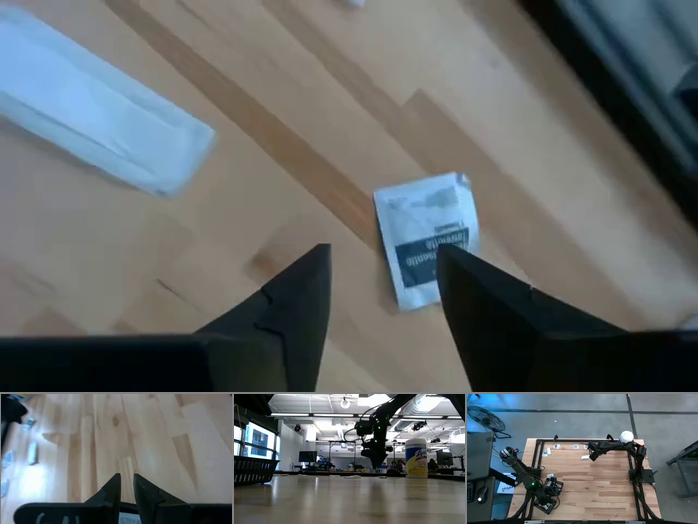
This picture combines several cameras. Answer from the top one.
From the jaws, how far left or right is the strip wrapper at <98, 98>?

Left by 0.109 meters.

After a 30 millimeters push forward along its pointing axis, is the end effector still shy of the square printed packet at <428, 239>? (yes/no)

Yes.

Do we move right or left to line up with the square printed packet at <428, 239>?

Right.

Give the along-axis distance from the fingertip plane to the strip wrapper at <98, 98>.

0.041 meters.

